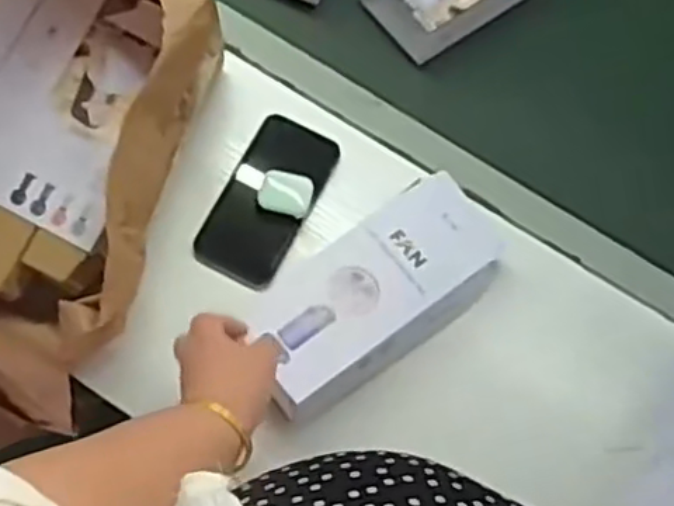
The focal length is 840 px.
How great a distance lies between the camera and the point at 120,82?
732 millimetres

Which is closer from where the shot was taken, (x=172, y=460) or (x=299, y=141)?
(x=172, y=460)

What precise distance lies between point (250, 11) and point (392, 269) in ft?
1.046

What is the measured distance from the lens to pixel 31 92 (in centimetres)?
71.2

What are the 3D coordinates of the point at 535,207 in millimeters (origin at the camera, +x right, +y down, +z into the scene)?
(175, -38, 798)

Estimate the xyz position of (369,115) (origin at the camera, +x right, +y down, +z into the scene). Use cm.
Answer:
(2.7, -12.7, 82.2)

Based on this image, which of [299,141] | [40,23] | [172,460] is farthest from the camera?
[299,141]

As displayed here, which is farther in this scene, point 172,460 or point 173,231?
point 173,231

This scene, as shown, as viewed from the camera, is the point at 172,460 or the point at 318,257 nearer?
the point at 172,460

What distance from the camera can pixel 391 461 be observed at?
37.5 cm

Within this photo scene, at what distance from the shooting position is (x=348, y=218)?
0.778 meters

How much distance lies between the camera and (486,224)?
2.530ft

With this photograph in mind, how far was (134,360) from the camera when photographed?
2.346ft

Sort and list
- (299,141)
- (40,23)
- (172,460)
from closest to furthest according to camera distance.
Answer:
(172,460), (40,23), (299,141)

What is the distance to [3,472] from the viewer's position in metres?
0.409

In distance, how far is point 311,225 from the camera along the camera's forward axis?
0.779 meters

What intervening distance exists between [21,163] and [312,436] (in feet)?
1.107

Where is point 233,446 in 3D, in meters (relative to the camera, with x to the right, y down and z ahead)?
(-0.070, 0.128, 0.544)

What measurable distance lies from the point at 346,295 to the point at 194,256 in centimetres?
14.8

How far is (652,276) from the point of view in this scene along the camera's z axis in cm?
80.4

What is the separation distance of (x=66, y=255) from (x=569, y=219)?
0.451 m

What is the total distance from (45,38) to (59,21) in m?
0.020

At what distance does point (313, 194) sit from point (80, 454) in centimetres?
39.5
